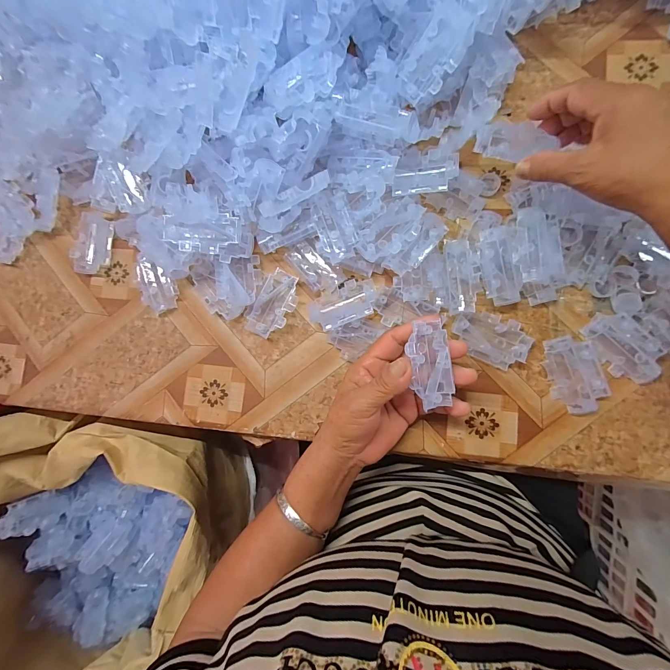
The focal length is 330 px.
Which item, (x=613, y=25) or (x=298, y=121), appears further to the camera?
(x=613, y=25)

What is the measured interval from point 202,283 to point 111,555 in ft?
1.370

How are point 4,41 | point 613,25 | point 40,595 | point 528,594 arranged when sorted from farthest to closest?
point 40,595 > point 4,41 > point 613,25 > point 528,594

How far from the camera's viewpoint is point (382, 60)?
266mm

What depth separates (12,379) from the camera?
0.389 meters

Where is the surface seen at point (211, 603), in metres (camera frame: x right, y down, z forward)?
(-0.103, 0.225, 0.281)

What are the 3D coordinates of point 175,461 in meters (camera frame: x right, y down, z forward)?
(-0.184, 0.146, 0.386)

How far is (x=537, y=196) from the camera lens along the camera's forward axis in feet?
0.960

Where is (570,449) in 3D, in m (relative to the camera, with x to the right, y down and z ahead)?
(0.214, 0.103, 0.295)

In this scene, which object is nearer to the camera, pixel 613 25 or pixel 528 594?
pixel 528 594

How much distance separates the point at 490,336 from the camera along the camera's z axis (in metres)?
0.309

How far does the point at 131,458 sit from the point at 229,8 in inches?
18.12

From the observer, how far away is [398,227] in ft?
1.009

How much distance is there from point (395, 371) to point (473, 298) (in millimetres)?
109

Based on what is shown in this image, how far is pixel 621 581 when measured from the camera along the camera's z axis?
29.06 inches

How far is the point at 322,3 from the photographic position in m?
0.254

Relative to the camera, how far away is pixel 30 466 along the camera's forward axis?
43.8cm

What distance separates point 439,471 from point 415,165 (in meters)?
0.322

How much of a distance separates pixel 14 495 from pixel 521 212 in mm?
705

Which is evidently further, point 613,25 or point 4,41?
point 4,41

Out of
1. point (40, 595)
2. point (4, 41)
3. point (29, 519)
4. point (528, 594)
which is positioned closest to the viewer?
point (528, 594)

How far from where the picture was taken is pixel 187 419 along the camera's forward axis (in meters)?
0.345

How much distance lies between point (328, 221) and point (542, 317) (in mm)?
219
